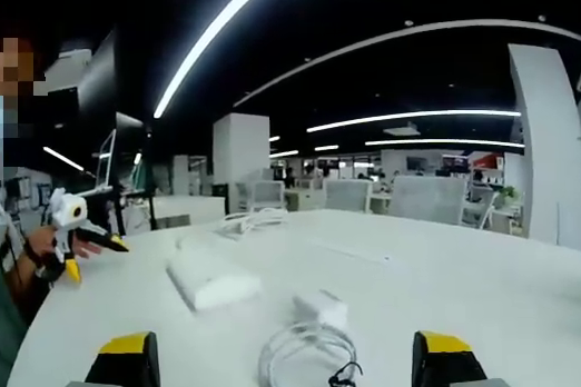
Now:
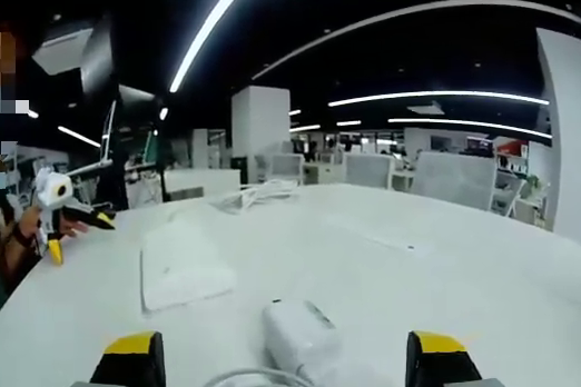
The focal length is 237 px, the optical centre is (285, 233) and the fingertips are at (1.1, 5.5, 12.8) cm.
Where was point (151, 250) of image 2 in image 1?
[183, 266]
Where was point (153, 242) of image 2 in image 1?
[180, 260]
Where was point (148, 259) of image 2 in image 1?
[183, 273]
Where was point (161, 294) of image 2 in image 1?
[208, 297]
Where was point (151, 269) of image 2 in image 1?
[193, 279]
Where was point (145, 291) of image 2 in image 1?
[191, 296]
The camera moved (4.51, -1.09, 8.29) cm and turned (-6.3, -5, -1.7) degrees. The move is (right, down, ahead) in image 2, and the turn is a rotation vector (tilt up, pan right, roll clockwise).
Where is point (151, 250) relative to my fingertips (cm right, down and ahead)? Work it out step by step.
Match in image 1: (183, 266)
Lens distortion: too large to triangulate
Depth ≈ 26.1 cm
Right of the camera ≈ -16.7 cm
Down from the camera ≈ 2.1 cm
From the fingertips = (right, down, depth) - fingertips = (-16.7, 2.1, 26.1) - (1.1, 5.5, 12.8) = (-17.8, -3.4, 13.3) cm
Between the fingers? no
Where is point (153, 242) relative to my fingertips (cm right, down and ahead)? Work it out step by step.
Match in image 1: (180, 260)
Lens distortion: too large to triangulate
Depth ≈ 29.2 cm
Right of the camera ≈ -18.4 cm
Down from the camera ≈ 1.3 cm
From the fingertips = (right, down, depth) - fingertips = (-18.4, 1.3, 29.2) - (1.1, 5.5, 12.8) = (-19.5, -4.2, 16.4) cm
Between the fingers? no
